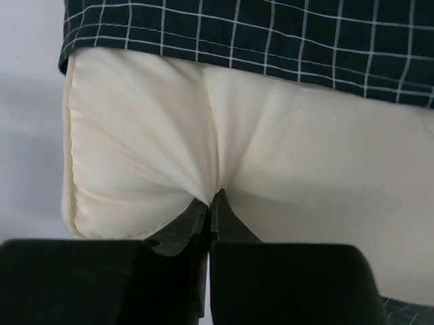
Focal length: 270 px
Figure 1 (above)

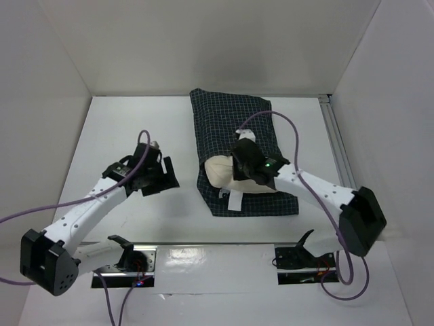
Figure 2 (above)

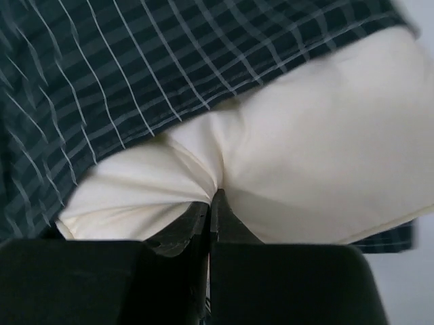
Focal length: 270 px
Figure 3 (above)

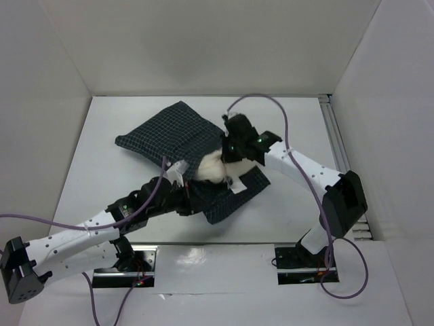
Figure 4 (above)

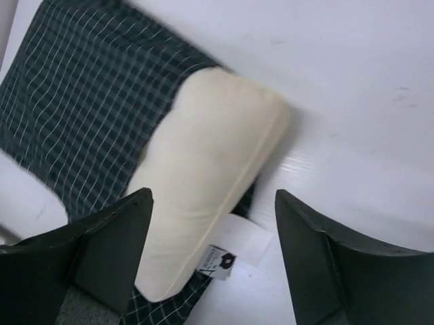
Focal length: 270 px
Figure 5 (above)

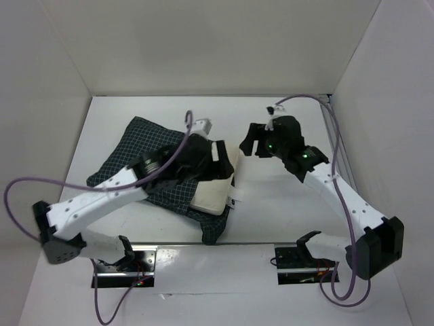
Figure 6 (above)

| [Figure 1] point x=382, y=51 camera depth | 137 millimeters |
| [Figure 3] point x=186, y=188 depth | 147 millimeters |
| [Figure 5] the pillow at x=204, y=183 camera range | 294 millimeters |
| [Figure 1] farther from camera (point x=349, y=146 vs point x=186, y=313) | point x=349, y=146 |
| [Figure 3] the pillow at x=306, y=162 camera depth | 167 millimeters |
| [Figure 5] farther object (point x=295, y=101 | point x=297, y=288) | point x=295, y=101 |
